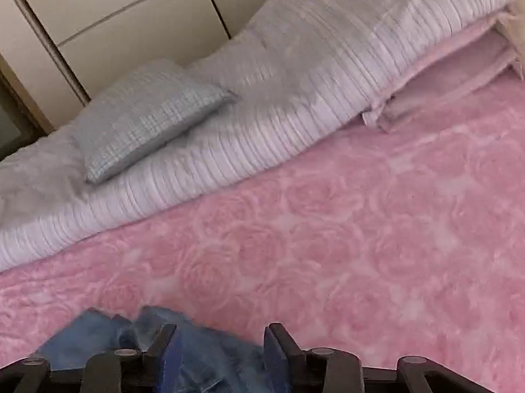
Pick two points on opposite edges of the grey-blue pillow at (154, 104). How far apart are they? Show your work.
Physical size ≈ 38.9 cm
Endpoints: (79, 151), (198, 77)
Size in the image = sqrt((198 - 79)^2 + (151 - 77)^2) = 140 px
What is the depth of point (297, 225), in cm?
85.0
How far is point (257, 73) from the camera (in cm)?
113.2
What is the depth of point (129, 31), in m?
1.829
